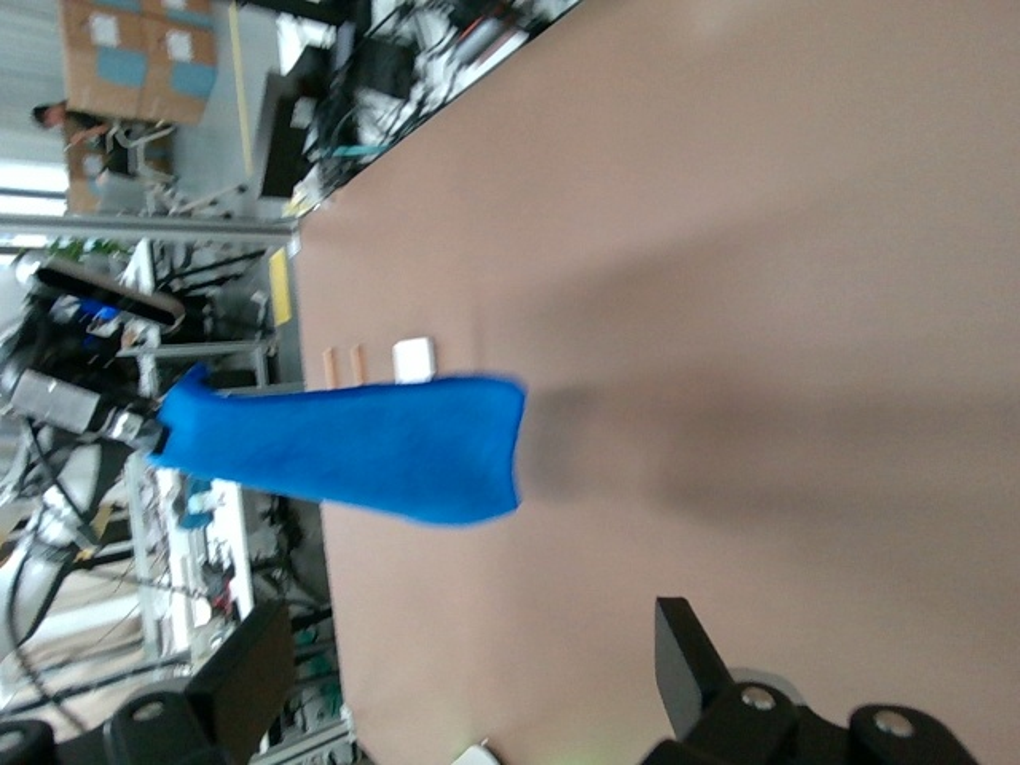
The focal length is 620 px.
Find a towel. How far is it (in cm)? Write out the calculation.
Pixel: (359, 445)
Endpoints: (167, 440), (515, 452)
Apparent span = √((515 - 167)² + (452 - 440)²) = 348 px
True span ≈ 31.7 cm
Depth = focal length · true span / apparent span = 620 · 31.7 / 348 = 56.5 cm
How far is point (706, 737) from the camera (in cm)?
9.3
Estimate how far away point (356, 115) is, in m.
1.05
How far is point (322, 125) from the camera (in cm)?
112.3
